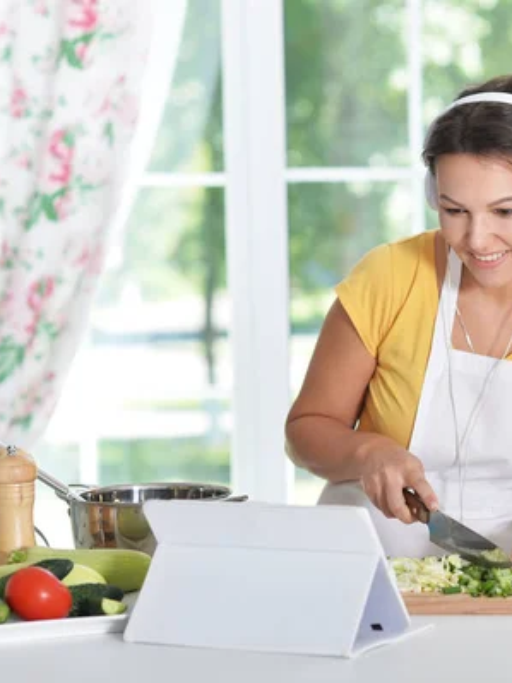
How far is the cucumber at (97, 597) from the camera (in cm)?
295.5
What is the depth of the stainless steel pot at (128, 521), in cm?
314.4
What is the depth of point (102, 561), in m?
3.072
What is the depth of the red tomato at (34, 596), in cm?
294.1
